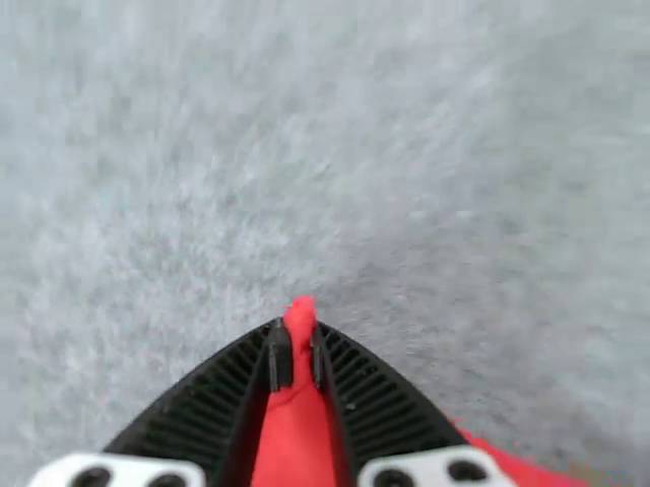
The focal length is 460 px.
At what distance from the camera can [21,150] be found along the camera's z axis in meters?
0.168

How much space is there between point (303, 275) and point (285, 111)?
0.221 feet

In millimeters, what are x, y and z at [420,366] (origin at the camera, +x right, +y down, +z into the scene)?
(48, 58, 210)

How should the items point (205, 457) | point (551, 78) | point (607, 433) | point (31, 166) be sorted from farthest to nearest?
point (607, 433), point (551, 78), point (31, 166), point (205, 457)

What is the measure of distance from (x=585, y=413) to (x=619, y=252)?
8.2 centimetres

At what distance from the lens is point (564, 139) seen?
0.208 meters

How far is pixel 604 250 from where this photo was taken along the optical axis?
220mm

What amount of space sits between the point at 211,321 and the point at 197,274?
0.067 ft

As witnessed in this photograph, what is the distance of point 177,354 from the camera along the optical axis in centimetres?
18.9

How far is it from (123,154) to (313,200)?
75mm

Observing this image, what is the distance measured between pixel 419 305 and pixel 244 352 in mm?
113

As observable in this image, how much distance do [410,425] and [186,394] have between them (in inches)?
1.73

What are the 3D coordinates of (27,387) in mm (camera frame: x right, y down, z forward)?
(-111, 57, 180)

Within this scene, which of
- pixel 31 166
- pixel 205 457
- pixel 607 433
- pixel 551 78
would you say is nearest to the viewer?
pixel 205 457

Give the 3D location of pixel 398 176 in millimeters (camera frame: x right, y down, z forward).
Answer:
(36, -27, 196)

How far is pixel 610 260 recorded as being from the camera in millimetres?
222

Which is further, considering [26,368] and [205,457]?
[26,368]

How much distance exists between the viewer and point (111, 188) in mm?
175

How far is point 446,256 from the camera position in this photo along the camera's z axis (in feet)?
0.673

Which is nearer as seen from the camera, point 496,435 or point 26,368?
point 26,368

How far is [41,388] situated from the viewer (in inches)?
7.11

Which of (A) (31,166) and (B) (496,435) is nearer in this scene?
(A) (31,166)

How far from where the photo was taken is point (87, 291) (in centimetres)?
17.9
